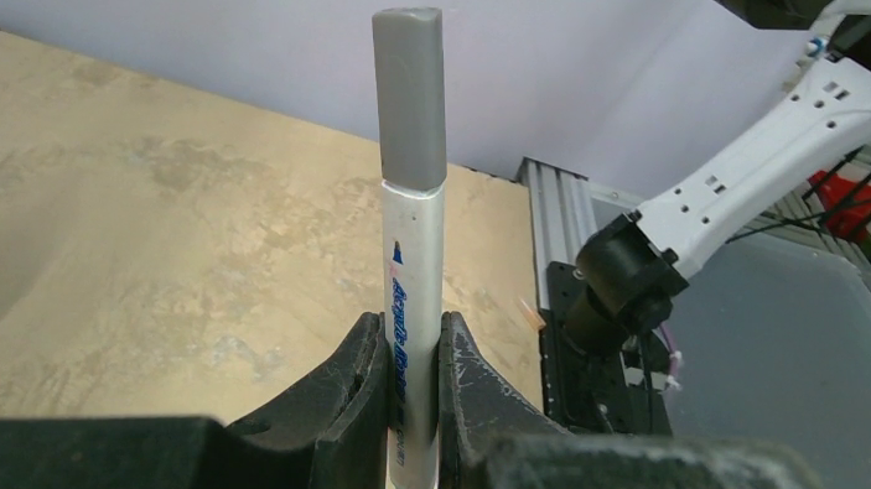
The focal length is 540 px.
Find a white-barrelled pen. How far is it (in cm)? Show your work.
Pixel: (414, 292)
Endpoints: (383, 258), (443, 256)
Span in the image = sqrt((443 - 383)**2 + (258 - 256)**2) = 60 px
Real span ~ 1.2 cm
Distance from the camera = focal length * real span / span in the image = 540 * 1.2 / 60 = 10.8 cm
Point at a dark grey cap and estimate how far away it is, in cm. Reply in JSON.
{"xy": [409, 94], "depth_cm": 9.0}
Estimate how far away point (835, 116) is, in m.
0.383
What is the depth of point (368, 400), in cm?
8.9
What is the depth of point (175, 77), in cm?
69.2
